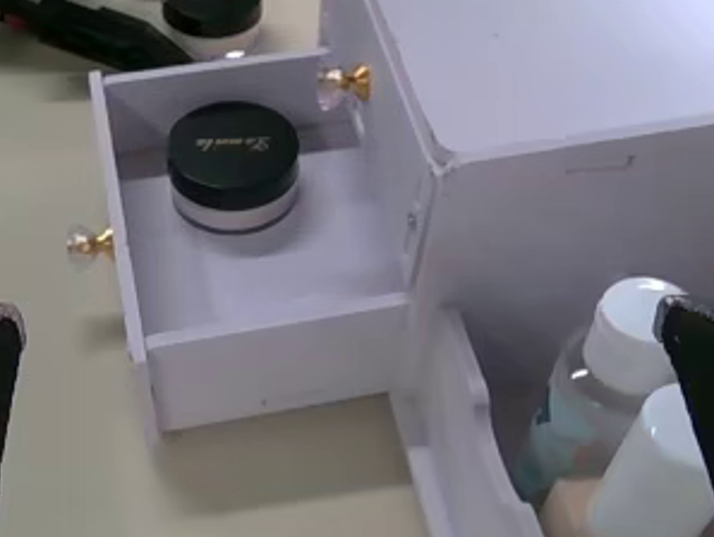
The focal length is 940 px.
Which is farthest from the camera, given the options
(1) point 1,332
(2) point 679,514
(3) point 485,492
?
(3) point 485,492

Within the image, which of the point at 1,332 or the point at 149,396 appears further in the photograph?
the point at 149,396

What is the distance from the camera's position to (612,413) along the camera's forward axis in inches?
9.55

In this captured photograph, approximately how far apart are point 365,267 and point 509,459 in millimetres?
93

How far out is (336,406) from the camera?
0.347 metres

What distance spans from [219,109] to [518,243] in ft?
0.502

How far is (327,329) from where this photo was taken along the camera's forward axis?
303mm

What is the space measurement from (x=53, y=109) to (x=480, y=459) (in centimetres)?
27.8

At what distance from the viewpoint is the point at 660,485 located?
210 millimetres

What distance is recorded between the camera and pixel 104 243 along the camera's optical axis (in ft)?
1.130

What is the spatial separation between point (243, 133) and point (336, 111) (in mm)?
54

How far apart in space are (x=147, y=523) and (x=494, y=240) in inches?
5.68

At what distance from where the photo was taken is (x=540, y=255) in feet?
0.951

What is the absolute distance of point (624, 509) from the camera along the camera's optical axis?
223 mm

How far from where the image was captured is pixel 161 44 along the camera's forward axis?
45.2 cm

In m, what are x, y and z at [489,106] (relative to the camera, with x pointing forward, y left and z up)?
(0.274, -0.037, 0.046)

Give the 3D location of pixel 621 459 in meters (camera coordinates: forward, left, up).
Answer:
(0.223, -0.060, -0.043)

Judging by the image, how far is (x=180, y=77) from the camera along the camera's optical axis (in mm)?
380

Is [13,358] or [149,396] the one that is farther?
[149,396]

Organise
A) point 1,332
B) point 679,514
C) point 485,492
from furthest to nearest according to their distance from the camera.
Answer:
point 485,492 > point 679,514 > point 1,332

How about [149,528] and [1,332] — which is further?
[149,528]

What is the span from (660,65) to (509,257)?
7.3cm

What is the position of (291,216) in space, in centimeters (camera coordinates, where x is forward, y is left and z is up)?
(38.3, 2.7, 2.1)
